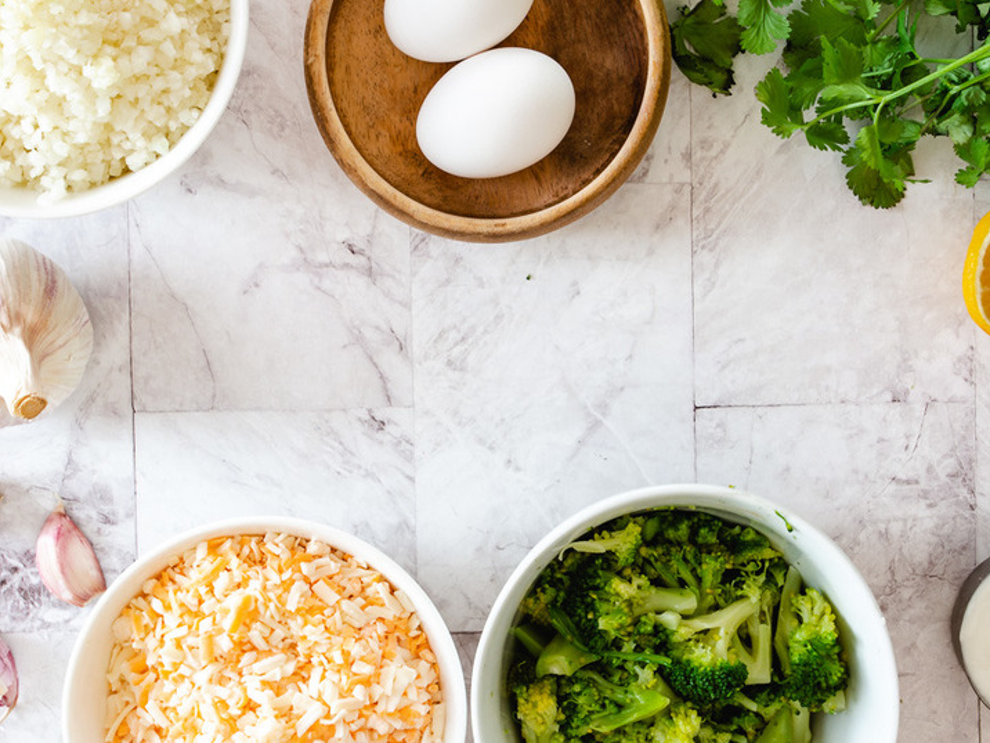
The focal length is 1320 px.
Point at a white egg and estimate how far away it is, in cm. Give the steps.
Pixel: (495, 114)
Endpoints: (418, 145), (570, 82)
Span in pixels = √((570 − 418)² + (145 − 82)²) = 165 px
Actual span ≈ 5.3 cm
Depth = focal length × actual span ÷ span in pixels = 1320 × 5.3 ÷ 165 = 42.4 cm
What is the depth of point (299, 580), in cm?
43.2
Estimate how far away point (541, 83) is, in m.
0.42
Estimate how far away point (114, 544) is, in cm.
47.6
